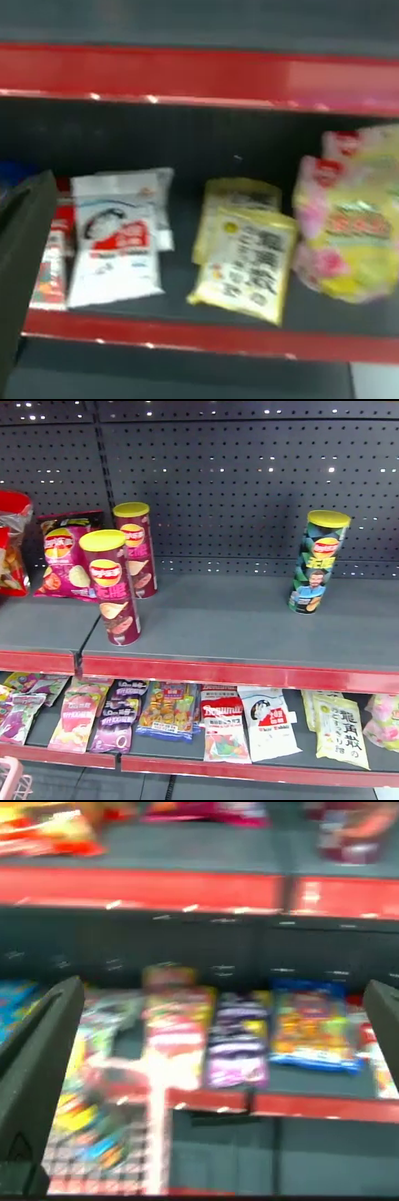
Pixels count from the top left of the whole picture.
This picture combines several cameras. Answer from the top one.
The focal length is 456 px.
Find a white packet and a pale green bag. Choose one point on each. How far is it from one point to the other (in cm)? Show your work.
White packet: at (118, 237), depth ≈ 71.0 cm
Pale green bag: at (361, 231), depth ≈ 60.7 cm
Difference in the image plane ≈ 34.0 cm
Depth difference = 71.0 − 60.7 = 10.3 cm
Distance = √(difference in the image plane² + depth difference²) = √(34.0² + 10.3²) = 35.5 cm
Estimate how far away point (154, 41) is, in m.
0.341
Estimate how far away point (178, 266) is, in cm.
71.5
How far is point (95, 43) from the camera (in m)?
0.343
